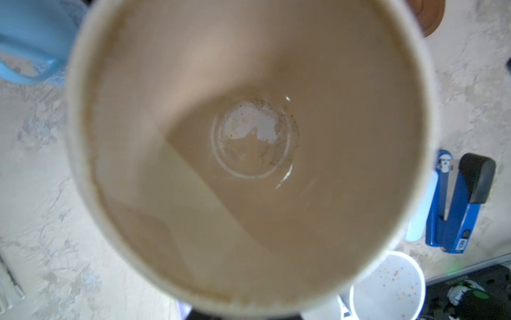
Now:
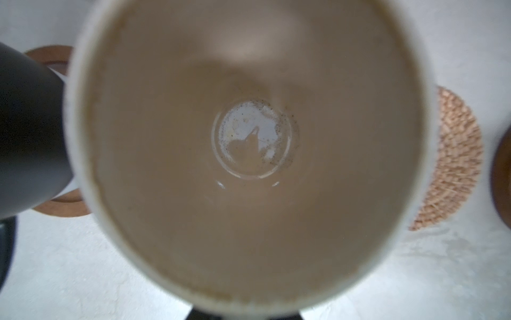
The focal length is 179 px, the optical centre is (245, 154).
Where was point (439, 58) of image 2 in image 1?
out of view
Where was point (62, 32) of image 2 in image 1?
out of view
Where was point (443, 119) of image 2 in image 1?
out of view
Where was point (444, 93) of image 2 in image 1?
out of view
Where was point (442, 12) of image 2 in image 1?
out of view
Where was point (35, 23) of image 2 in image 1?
out of view
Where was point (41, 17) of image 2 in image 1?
out of view
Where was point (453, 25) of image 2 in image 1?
out of view
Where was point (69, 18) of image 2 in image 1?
out of view
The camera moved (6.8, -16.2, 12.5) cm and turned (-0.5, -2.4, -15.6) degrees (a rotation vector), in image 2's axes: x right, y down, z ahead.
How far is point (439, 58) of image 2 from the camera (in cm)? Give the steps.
In image 1: out of view, so can't triangulate
Depth ≈ 14.1 cm
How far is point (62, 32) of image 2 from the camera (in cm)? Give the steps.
In image 1: out of view, so can't triangulate
Depth ≈ 12.9 cm
